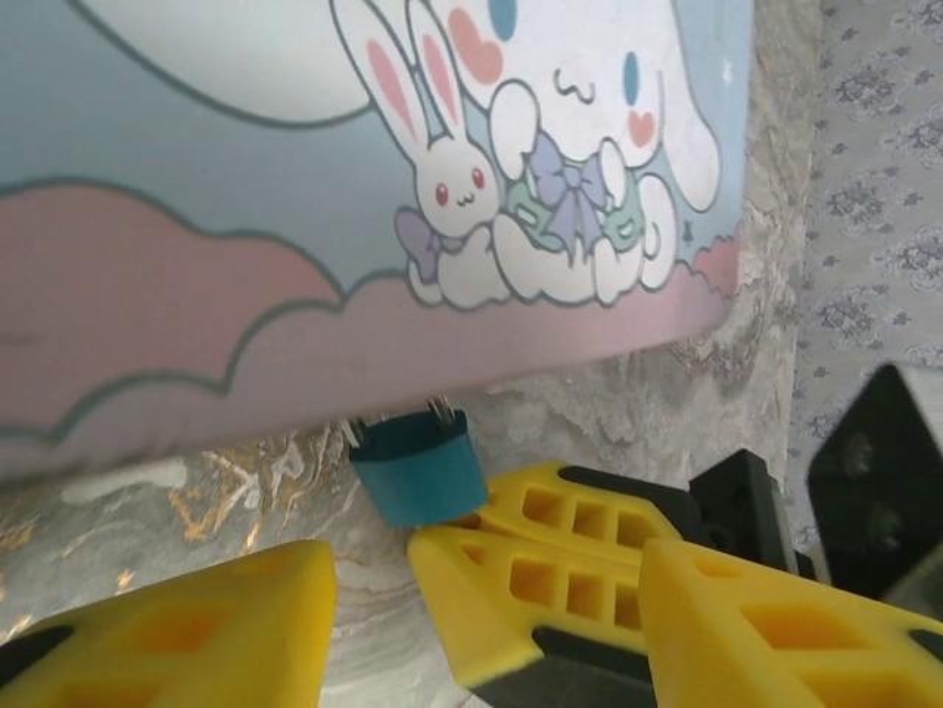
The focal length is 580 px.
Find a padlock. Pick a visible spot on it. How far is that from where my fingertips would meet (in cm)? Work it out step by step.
Where the fingertips would meet: at (486, 572), depth ≈ 9.3 cm
Padlock: at (423, 469), depth ≈ 11.5 cm
Forward = object depth − fingertip depth = 11.5 − 9.3 = 2.2 cm
Right of the fingertips ≈ -1.2 cm
Down from the fingertips ≈ -1.2 cm
Distance = √(forward² + right² + down²) = √(2.2² + (-1.2)² + (-1.2)²) = 2.8 cm
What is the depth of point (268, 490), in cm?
13.3
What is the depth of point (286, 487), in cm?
13.7
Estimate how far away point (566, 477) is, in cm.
15.2
